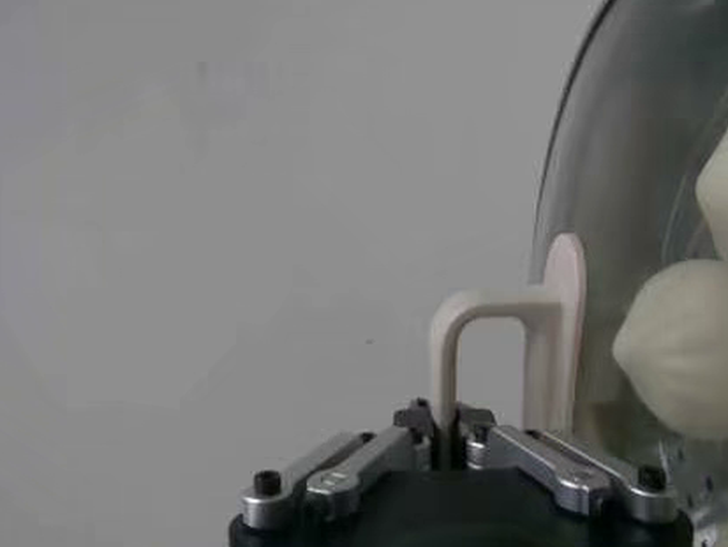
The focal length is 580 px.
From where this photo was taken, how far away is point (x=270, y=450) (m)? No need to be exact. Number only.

0.52

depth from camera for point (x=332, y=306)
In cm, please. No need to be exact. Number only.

50

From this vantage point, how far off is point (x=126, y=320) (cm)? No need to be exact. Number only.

52

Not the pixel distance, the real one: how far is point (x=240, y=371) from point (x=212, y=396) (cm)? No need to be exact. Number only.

3

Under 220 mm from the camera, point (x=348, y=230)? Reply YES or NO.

NO

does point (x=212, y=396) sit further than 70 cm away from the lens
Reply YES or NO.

NO

